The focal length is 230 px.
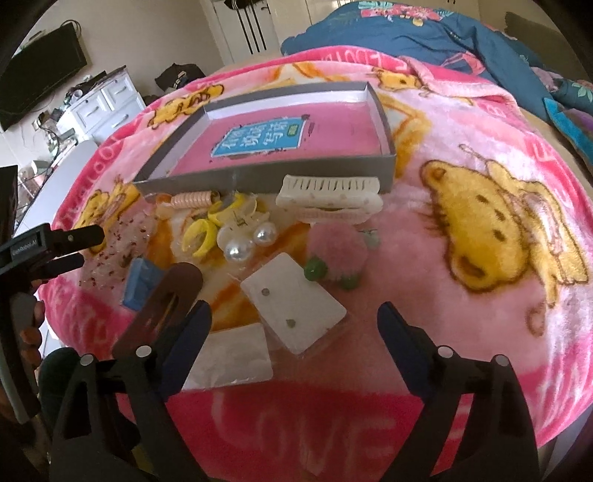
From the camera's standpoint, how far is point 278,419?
0.105 meters

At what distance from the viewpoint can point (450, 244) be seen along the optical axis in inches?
5.63

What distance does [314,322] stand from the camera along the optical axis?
12.3cm

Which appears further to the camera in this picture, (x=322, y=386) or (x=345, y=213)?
(x=345, y=213)

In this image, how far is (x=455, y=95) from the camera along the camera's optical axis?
28.7 cm

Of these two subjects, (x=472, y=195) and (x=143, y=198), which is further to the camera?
(x=143, y=198)

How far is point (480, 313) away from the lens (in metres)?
0.107

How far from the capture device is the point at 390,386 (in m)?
0.101

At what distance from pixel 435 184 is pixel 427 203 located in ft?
0.102

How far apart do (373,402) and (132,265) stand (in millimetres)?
201

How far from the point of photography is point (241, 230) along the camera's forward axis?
0.514 feet

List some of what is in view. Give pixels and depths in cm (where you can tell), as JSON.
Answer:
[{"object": "blue floral duvet", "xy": [426, 33]}, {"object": "earring card", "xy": [292, 302], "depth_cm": 13.2}, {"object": "grey open box", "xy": [259, 178], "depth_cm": 19.9}, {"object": "wall TV", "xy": [37, 77]}, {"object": "pink pompom", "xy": [335, 252]}, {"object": "brown hair clip", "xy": [162, 303], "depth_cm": 14.2}]

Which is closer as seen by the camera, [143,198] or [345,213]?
[345,213]

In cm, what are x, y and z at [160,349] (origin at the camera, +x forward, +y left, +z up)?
(6.6, 4.9, -3.9)

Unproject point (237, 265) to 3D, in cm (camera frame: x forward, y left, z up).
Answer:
(17.0, 4.4, -1.7)

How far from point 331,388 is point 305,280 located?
68mm

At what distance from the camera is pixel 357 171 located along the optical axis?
0.581 ft

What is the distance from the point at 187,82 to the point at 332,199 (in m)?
2.242
